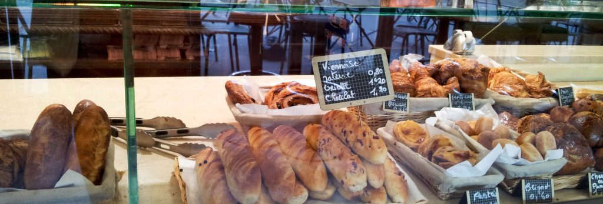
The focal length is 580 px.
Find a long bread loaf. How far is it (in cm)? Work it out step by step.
Location: (337, 158)
Endpoints: (309, 124), (363, 187)
Apparent span = √((363 - 309)² + (187 - 124)²) = 83 px
Physical span ≈ 17.8 cm
Distance = focal length · physical span / apparent span = 580 · 17.8 / 83 = 124.4 cm
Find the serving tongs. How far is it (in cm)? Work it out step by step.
Location: (159, 144)
Endpoints: (111, 131), (206, 147)
Apparent span = √((206 - 111)² + (147 - 131)²) = 96 px
Physical span ≈ 23.3 cm
Distance = focal length · physical span / apparent span = 580 · 23.3 / 96 = 140.8 cm
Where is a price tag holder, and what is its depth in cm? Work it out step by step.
Location: (353, 79)
Endpoints: (316, 82), (390, 76)
Apparent span = √((390 - 316)² + (82 - 76)²) = 74 px
Physical span ≈ 16.5 cm
Distance = focal length · physical span / apparent span = 580 · 16.5 / 74 = 129.3 cm
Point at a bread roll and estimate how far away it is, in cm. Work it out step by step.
Location: (48, 147)
Endpoints: (36, 189), (59, 104)
Apparent span = √((59 - 36)² + (189 - 104)²) = 88 px
Physical span ≈ 17.3 cm
Distance = focal length · physical span / apparent span = 580 · 17.3 / 88 = 114.0 cm
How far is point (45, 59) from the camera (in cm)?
141.9
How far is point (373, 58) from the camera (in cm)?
131.6
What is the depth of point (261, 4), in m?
1.218
